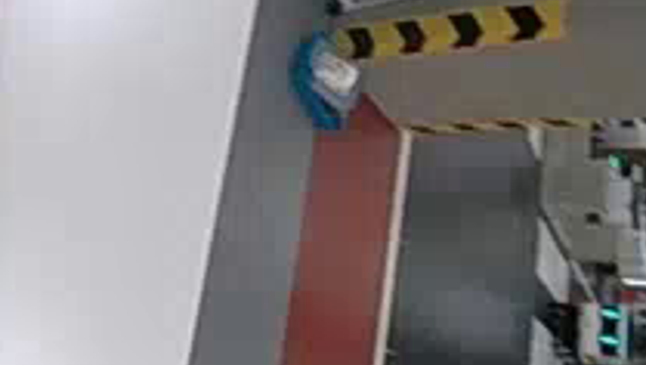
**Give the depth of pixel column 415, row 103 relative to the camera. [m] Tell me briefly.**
Roughly 2.87m.

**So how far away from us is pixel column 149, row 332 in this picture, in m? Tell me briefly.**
The camera is 0.45m from pixel column 149, row 332.

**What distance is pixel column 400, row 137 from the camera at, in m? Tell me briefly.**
Roughly 3.23m.

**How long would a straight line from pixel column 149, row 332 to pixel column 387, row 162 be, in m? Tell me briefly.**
They're about 2.68m apart.

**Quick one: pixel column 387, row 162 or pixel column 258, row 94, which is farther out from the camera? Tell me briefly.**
My answer is pixel column 387, row 162.

